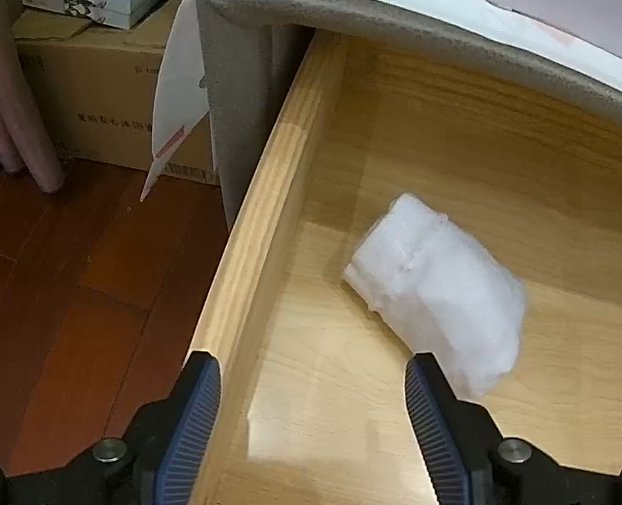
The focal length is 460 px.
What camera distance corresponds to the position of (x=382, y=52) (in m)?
0.27

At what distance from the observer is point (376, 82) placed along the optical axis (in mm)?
290

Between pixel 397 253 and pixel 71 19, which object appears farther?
pixel 71 19

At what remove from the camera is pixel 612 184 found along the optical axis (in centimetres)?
28.2

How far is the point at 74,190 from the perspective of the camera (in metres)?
0.60

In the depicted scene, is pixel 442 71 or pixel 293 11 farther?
pixel 442 71

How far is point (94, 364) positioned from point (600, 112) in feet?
1.81

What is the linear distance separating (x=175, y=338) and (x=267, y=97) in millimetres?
397

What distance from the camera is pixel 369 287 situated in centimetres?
21.1

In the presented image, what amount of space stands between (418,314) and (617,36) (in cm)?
14.5

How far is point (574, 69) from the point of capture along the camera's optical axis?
0.13 meters

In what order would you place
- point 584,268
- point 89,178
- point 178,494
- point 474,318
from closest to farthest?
point 178,494 < point 474,318 < point 584,268 < point 89,178

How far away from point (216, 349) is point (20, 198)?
62.0cm

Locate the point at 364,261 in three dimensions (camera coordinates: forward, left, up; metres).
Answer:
(0.209, -0.024, -0.004)

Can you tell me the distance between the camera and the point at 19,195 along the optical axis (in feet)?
1.95

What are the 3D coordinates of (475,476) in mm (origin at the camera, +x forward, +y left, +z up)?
(69, -28, -39)

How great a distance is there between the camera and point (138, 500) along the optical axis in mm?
66

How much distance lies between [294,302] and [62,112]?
49.1 centimetres

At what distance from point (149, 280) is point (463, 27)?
50.8cm

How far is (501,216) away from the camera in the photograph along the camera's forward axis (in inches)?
10.23

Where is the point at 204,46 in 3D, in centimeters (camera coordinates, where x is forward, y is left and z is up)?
(15.8, 4.0, 7.8)

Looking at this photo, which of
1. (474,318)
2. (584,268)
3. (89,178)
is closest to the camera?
(474,318)

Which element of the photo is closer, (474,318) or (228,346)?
(228,346)
